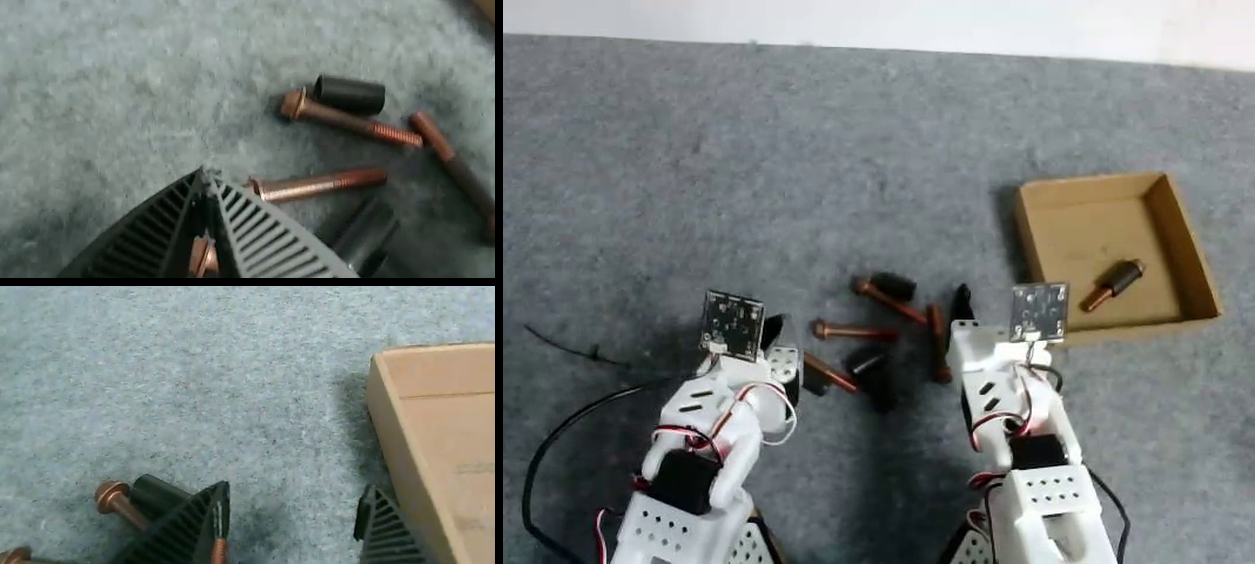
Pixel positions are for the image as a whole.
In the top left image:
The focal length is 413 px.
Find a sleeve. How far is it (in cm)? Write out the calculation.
Pixel: (350, 94)
Edges: (343, 110), (348, 79)
Size in the image = sqrt((348 - 343)^2 + (110 - 79)^2) = 31 px
Real size ≈ 1.7 cm
Depth = focal length * real size / size in the image = 413 * 1.7 / 31 = 22.6 cm
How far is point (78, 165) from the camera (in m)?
0.190
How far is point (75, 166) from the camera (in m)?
0.189
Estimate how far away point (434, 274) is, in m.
0.177
